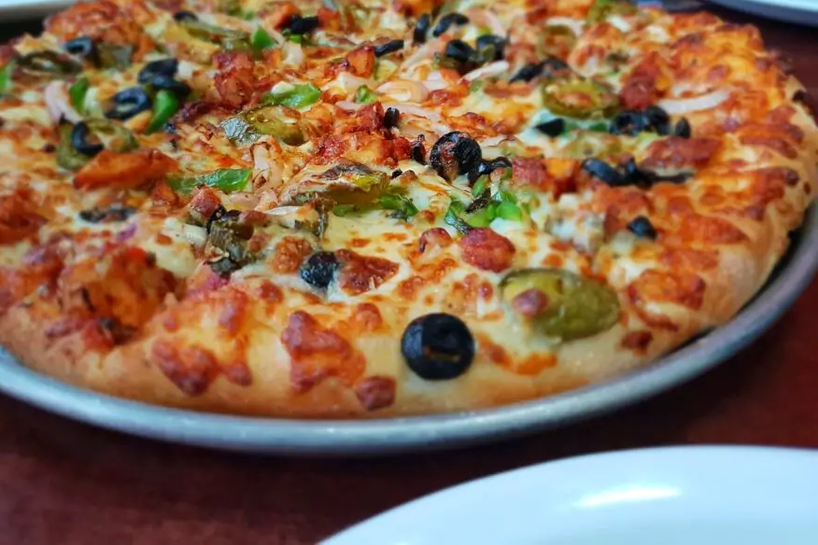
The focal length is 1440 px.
How wide is the black olive slice at pixel (437, 346) from the gripper's point of view? 0.7 inches
How far away from the viewer does the black olive slice at pixel (437, 346) sit? 14.2 inches
